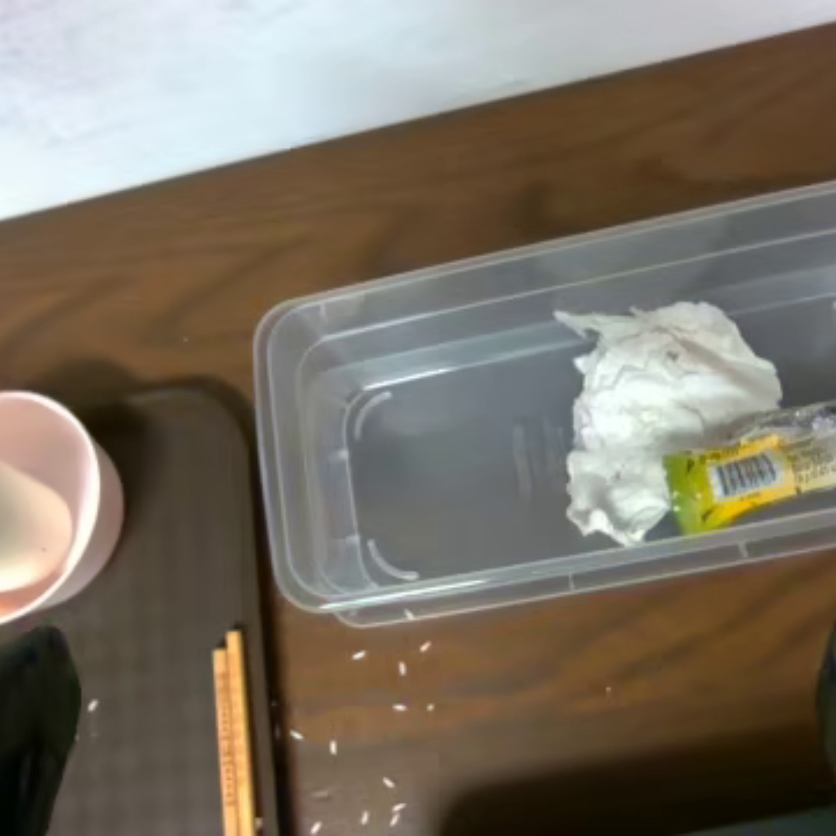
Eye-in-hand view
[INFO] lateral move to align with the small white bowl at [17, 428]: Left 22.3 cm.
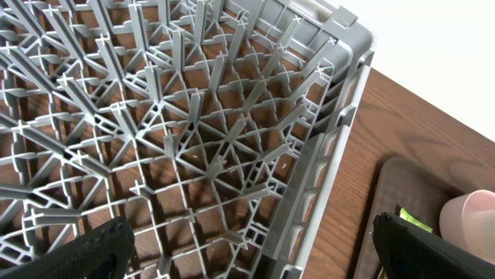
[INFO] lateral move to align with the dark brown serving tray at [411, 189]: Right 26.0 cm.
